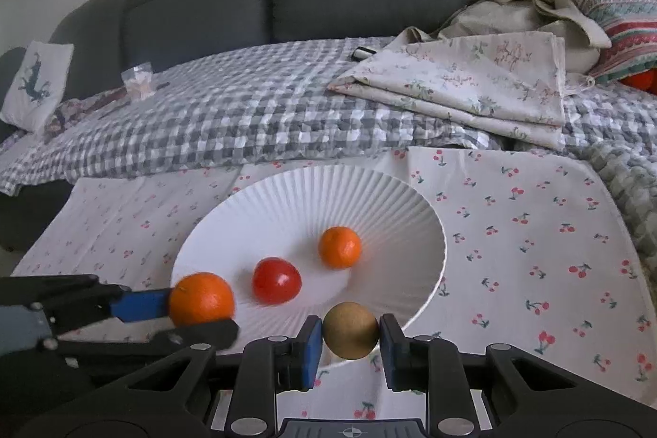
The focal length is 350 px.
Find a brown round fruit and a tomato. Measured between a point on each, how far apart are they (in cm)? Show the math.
Brown round fruit: at (351, 328), depth: about 12.8 cm
Tomato: at (277, 281), depth: about 25.3 cm
Difference in the image plane: about 5.5 cm
Depth difference = 25.3 - 12.8 = 12.5 cm
Straight-line distance = sqrt(difference in the image plane^2 + depth difference^2) = sqrt(5.5^2 + 12.5^2) = 13.7 cm
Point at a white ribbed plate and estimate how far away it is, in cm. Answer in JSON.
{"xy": [277, 217], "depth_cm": 32.4}
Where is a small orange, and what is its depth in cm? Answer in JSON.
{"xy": [201, 299], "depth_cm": 18.4}
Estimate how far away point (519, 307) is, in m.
0.234
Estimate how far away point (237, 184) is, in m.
0.405
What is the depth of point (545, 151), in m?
0.346
